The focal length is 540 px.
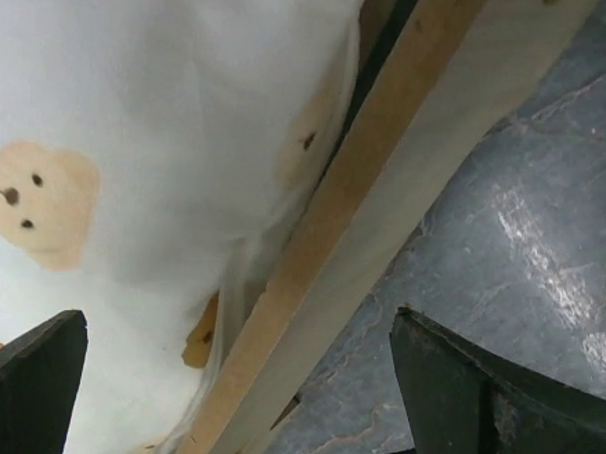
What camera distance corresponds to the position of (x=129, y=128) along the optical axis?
5.20 inches

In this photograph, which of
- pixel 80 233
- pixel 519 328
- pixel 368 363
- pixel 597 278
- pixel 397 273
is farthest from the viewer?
pixel 368 363

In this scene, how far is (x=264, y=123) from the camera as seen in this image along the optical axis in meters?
0.137

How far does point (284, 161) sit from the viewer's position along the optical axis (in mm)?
145

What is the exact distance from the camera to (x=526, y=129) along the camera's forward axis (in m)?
0.256

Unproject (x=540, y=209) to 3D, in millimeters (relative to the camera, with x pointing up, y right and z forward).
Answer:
(8, 109, 262)

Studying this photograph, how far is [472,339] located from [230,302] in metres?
0.172

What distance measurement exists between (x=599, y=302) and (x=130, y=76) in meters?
0.232

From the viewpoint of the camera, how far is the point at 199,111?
0.435 ft

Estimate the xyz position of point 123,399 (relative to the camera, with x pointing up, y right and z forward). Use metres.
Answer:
(-0.066, -0.069, 0.198)

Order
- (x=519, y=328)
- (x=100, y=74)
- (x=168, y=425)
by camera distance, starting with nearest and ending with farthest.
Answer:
(x=100, y=74)
(x=168, y=425)
(x=519, y=328)

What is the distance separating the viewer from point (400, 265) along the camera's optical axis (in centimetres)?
31.0

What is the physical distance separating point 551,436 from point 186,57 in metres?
0.104

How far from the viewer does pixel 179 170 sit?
139mm

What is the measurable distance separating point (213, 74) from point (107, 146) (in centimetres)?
3.3

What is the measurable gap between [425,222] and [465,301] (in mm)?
47

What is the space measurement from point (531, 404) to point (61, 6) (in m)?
0.126

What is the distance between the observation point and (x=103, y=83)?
127 mm

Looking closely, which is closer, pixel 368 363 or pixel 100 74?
pixel 100 74

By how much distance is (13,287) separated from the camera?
164mm

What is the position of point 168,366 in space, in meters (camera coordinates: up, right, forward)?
(-0.050, -0.048, 0.188)

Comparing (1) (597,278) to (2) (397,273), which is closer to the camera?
(1) (597,278)

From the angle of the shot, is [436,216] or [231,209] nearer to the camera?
[231,209]
